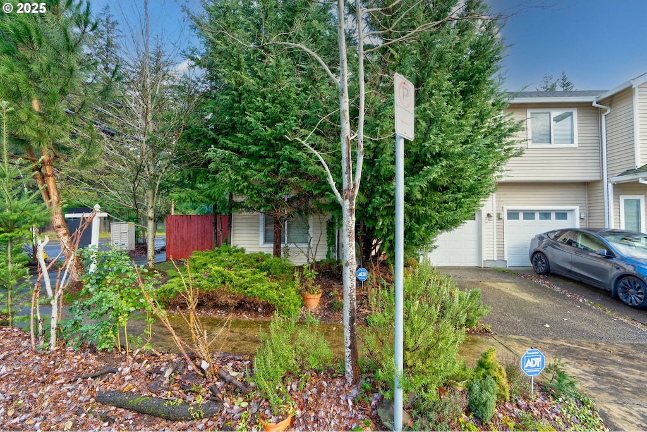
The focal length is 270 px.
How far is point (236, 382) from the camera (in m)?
2.542
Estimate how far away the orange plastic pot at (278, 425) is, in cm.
210.5
